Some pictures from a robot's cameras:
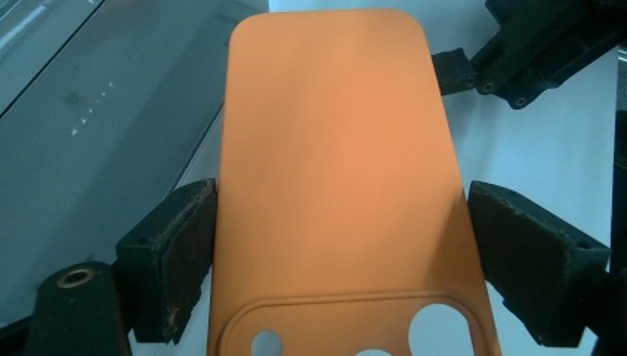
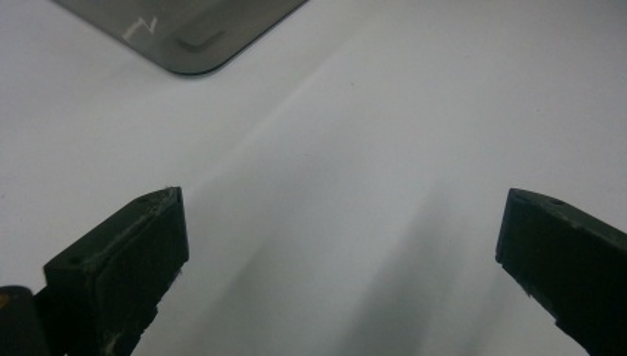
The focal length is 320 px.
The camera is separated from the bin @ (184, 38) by 18.2 centimetres.
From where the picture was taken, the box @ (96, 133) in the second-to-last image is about 18.2 centimetres away.
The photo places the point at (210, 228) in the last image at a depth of 12.9 centimetres.
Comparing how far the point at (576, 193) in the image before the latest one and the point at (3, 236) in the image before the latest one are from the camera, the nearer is the point at (3, 236) in the image before the latest one.
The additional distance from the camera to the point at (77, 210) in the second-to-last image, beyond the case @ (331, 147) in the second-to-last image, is 7.7 centimetres.
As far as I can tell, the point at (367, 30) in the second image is 19.3 centimetres from the camera.
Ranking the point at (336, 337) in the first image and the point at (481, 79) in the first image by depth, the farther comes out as the point at (481, 79) in the first image.
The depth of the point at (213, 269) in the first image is 7.9 centimetres.
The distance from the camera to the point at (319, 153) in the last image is 14.8 centimetres.
